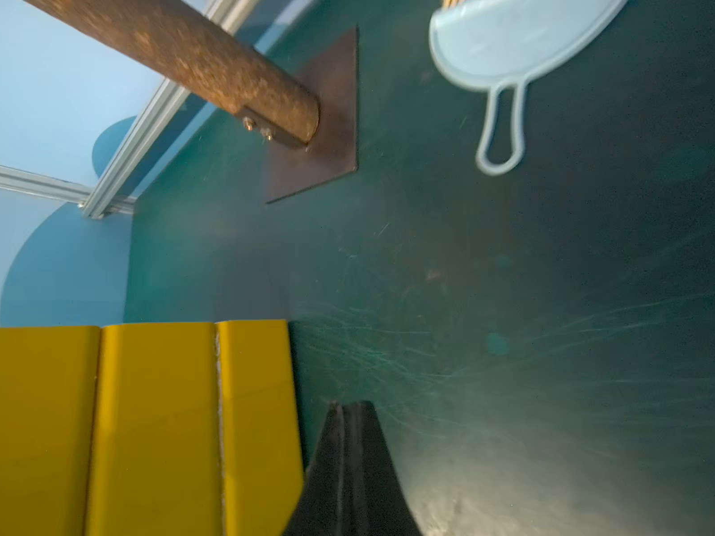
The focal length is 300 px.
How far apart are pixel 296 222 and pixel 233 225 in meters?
0.132

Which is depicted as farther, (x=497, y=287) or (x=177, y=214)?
(x=177, y=214)

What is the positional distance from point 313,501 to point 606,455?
0.161 meters

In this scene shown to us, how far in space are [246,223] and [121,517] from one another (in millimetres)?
284

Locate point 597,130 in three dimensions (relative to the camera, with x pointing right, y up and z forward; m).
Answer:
(0.130, 0.070, 0.171)

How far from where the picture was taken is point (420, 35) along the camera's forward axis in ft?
0.821

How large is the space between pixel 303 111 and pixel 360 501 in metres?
0.306

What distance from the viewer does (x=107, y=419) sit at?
17.1 cm

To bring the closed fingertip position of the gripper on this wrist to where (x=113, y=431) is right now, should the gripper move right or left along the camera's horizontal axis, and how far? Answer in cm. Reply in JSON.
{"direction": "left", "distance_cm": 14.3}

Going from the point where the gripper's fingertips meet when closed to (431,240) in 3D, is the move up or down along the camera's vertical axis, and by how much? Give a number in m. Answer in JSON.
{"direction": "up", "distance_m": 0.067}

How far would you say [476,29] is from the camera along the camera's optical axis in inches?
8.49

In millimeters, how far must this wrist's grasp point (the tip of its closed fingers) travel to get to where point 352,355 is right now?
155

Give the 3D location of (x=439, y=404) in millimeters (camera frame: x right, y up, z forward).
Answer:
(52, -82, 203)

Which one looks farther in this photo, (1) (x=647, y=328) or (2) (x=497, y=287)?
(2) (x=497, y=287)

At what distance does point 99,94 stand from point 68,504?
1.866 ft

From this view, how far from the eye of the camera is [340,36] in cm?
31.4

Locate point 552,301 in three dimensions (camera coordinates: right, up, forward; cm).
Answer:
(10.6, -1.7, 17.4)

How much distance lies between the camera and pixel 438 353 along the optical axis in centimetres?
20.8

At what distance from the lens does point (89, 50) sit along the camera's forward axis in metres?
0.397

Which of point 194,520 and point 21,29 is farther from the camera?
point 21,29

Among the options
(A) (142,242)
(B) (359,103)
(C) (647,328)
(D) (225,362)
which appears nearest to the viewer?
(C) (647,328)

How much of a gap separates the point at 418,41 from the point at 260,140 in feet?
0.741

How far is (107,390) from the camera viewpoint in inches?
6.89

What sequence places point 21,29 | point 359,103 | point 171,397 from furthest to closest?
point 21,29, point 359,103, point 171,397

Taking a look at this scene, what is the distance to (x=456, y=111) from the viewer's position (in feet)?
0.729

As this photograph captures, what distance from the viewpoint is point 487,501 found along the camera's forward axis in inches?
7.12

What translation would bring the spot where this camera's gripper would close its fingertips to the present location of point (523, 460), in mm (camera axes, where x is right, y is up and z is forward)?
(91, -49, 77)
